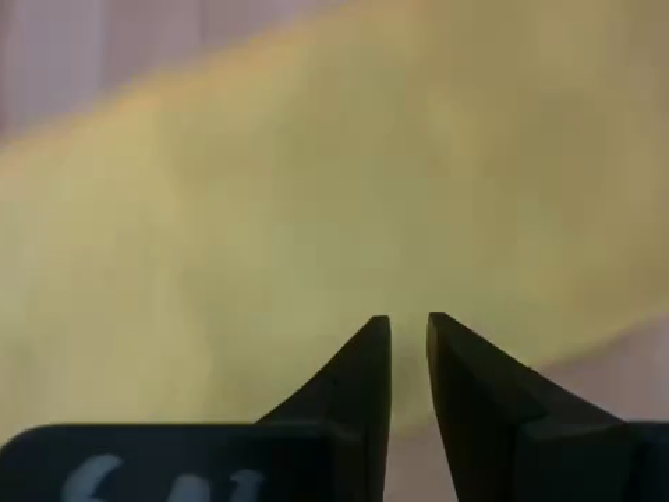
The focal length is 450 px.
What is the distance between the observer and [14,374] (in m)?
0.152

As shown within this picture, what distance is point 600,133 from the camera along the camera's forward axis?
137 mm

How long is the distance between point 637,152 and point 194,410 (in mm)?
160

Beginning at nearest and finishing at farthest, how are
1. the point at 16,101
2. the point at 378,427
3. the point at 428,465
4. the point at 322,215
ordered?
the point at 378,427, the point at 428,465, the point at 322,215, the point at 16,101

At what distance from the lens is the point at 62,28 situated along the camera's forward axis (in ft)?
0.675

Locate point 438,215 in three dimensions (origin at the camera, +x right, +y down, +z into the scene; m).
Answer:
(0.033, -0.011, 0.139)

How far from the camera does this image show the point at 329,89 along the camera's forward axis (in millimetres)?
159

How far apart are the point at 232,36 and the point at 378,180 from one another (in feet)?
0.318

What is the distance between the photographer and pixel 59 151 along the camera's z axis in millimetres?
183

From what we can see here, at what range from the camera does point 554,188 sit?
0.443 ft

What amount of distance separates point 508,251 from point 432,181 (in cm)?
3.2

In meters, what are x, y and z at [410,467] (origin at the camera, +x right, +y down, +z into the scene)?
(0.022, 0.062, 0.126)

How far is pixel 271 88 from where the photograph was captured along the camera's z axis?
16.8 cm

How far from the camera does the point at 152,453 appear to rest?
0.036 metres

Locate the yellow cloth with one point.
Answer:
(332, 209)

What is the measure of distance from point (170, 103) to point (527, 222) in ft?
0.458

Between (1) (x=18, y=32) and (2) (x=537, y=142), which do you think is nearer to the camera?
(2) (x=537, y=142)

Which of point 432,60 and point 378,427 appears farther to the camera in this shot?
point 432,60
